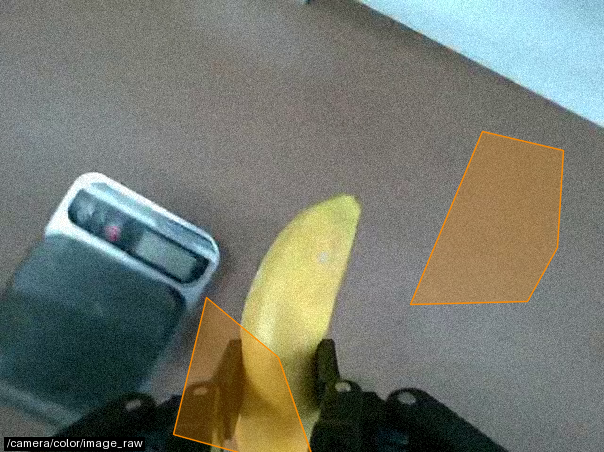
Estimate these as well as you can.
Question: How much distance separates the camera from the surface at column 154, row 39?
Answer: 36.6 cm.

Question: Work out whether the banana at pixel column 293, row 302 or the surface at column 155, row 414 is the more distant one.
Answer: The banana at pixel column 293, row 302.

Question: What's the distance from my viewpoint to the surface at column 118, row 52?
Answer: 36.3 cm.

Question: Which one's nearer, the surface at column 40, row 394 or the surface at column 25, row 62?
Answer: The surface at column 40, row 394.

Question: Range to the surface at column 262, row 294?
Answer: 13.8 cm.

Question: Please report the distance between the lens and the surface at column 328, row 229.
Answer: 15.5 cm.

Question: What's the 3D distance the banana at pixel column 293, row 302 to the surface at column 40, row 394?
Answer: 29.6 cm.

